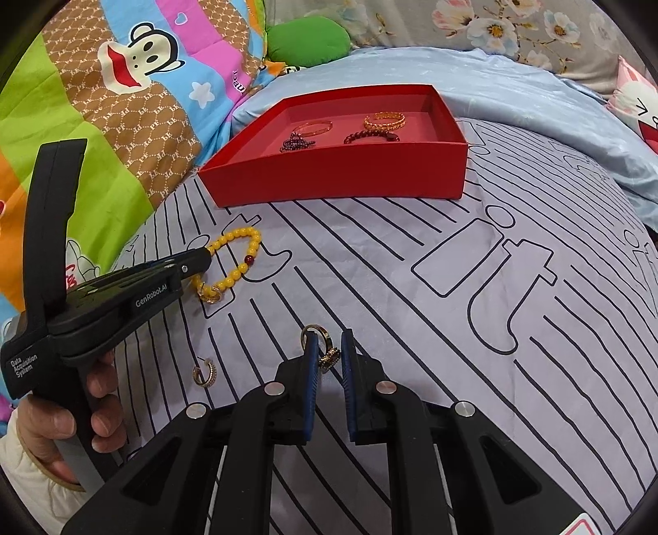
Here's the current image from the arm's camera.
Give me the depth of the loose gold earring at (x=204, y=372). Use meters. 0.141
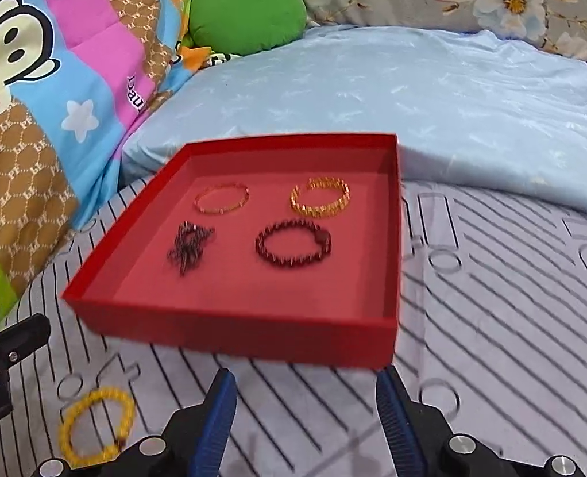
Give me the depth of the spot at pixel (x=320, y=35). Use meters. 0.908
